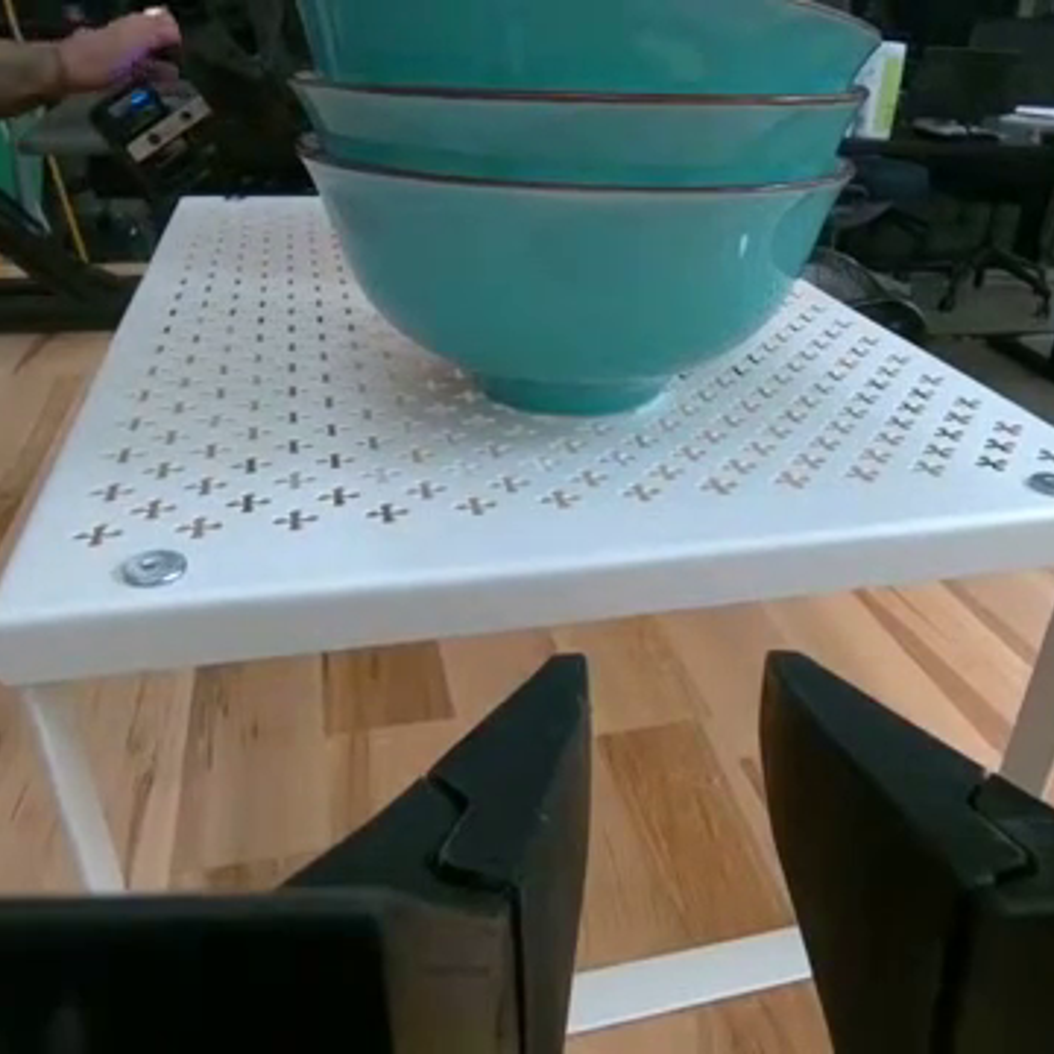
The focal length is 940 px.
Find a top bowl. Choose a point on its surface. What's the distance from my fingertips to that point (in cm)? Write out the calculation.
Where the fingertips would meet: pixel (688, 689), depth ≈ 10.9 cm
Top bowl: pixel (513, 45), depth ≈ 15.3 cm
Ahead = object depth - fingertip depth = 15.3 - 10.9 = 4.4 cm
Right of the fingertips ≈ -2.4 cm
Down from the fingertips ≈ -9.8 cm
Straight-line distance = √(ahead² + right² + down²) = √(4.4² + (-2.4)² + (-9.8)²) = 11.0 cm
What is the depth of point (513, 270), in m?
0.173
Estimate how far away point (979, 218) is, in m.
3.513
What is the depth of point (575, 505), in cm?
17.9
